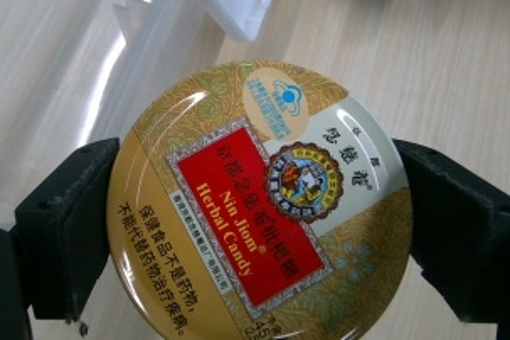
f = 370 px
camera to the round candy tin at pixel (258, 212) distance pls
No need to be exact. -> 8 cm
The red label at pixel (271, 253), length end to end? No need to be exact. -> 3 cm
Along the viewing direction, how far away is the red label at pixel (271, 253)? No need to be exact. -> 8 cm
